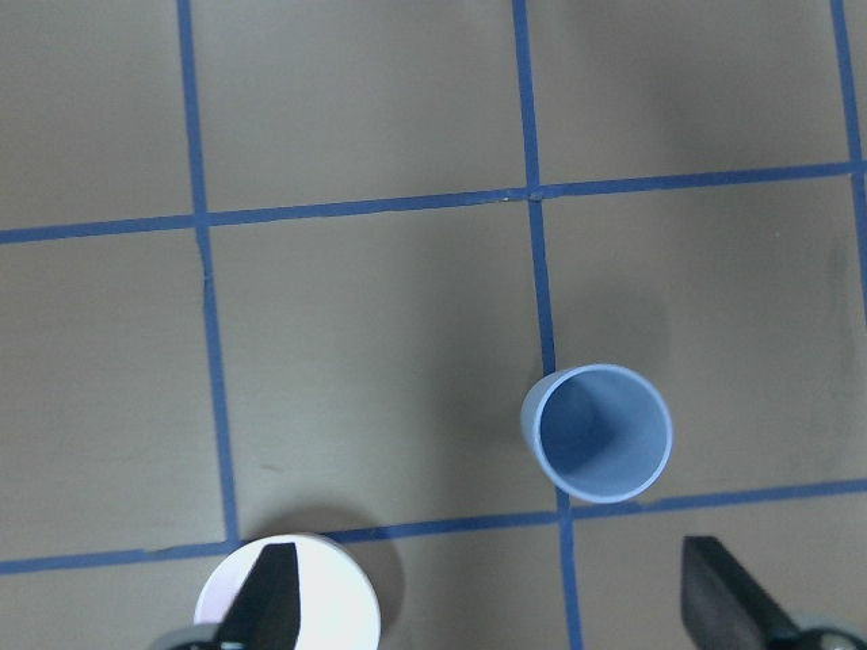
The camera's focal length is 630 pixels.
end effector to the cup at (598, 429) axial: 30 centimeters
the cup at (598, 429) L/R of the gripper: right
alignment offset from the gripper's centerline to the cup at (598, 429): right by 11 centimeters and down by 5 centimeters
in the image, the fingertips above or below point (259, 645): above
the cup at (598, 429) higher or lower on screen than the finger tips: higher
